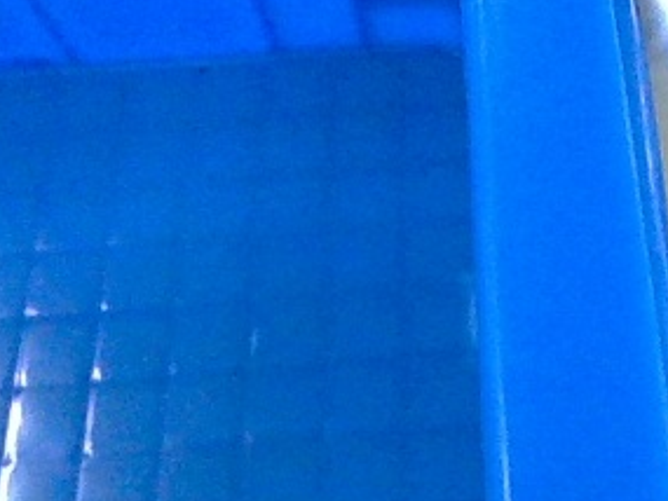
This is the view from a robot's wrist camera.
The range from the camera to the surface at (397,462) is 23.5 centimetres.
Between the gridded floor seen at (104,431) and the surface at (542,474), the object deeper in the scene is the gridded floor seen at (104,431).
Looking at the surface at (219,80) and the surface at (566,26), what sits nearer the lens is the surface at (566,26).
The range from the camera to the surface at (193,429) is 25.1 centimetres.
